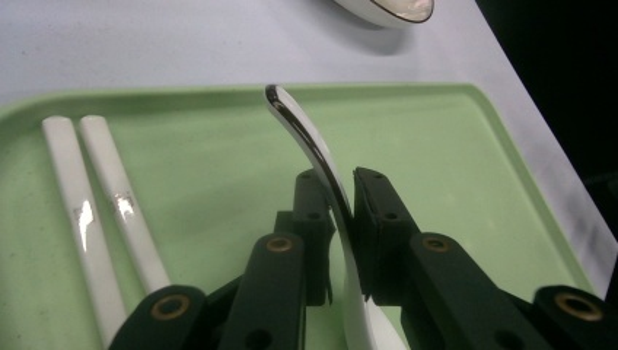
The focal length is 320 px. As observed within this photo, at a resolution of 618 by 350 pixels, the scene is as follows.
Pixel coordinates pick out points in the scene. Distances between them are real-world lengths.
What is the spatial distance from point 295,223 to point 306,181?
2.3cm

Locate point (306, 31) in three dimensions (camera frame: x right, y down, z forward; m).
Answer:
(-0.002, -0.095, 0.209)

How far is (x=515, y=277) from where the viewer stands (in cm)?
24.3

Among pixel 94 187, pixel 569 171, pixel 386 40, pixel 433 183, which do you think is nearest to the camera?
pixel 94 187

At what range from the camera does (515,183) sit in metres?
0.314

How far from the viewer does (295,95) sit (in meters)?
0.165

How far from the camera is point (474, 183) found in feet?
0.856

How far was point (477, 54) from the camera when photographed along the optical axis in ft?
1.321

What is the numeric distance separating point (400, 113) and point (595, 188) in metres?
0.421

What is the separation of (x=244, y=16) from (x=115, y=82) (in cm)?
8.7

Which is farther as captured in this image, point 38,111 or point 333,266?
point 333,266

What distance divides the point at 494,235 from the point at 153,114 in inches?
9.95

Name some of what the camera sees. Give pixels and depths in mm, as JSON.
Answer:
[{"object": "green tray", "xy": [454, 146], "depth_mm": 263}, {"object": "white spoon", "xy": [314, 150], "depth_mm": 85}]

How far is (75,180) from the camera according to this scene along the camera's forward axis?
95mm

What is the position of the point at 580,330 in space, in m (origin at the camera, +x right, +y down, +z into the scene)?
(0.044, 0.025, 0.052)

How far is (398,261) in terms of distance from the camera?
7.7 cm

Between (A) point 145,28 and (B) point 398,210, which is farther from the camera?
(A) point 145,28

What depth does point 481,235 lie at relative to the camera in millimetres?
237
